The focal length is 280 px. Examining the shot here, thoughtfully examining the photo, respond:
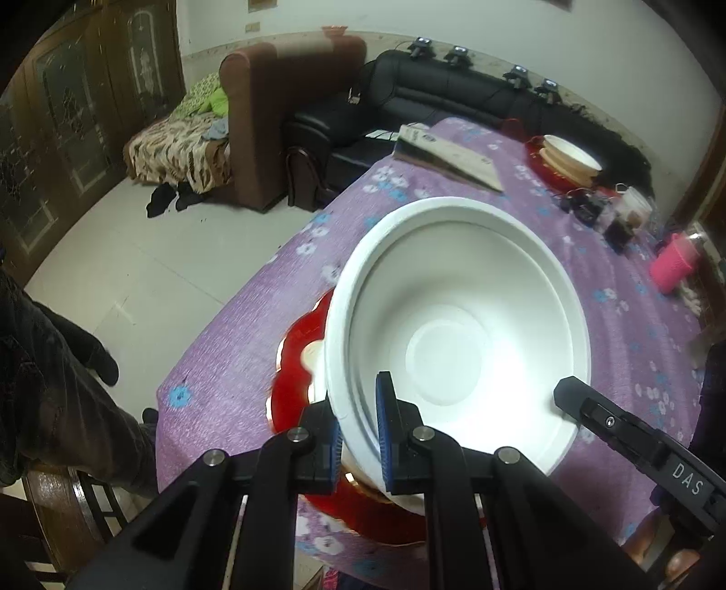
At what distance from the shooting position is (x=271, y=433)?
0.580 ft

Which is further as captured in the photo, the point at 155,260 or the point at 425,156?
the point at 155,260

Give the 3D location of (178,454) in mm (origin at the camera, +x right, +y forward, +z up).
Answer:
(-137, 157, -111)

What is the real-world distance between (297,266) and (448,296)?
0.16 meters

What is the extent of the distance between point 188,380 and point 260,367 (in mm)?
65

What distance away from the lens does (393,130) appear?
1.27 meters

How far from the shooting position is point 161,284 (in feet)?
3.70

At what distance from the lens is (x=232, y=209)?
141.6 cm

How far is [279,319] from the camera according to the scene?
230 millimetres

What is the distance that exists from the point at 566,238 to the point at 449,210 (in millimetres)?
357

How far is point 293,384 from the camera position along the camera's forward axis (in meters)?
0.16

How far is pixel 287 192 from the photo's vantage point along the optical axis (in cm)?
145.8

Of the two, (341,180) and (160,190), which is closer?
(341,180)

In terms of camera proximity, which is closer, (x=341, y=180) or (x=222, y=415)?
(x=222, y=415)

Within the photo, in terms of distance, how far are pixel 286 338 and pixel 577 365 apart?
18.0 cm

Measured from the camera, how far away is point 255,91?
822 mm

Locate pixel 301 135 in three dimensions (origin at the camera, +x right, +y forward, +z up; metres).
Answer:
(-0.268, 1.084, 0.781)

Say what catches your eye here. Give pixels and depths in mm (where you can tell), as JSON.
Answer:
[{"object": "pink-sleeved bottle", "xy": [676, 263]}, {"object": "red plate", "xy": [542, 165], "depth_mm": 421}, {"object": "booklet", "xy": [449, 157], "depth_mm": 412}, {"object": "wooden chair", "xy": [59, 513]}, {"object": "purple flowered tablecloth", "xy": [635, 318]}]
